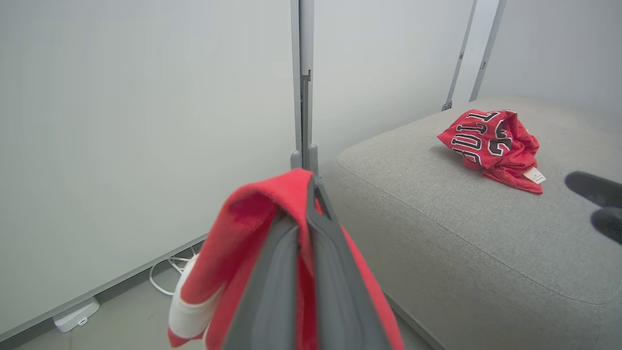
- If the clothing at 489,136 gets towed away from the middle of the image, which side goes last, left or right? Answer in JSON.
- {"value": "left"}
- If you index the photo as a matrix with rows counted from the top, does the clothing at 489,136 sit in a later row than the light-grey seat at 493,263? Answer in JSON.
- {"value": "no"}
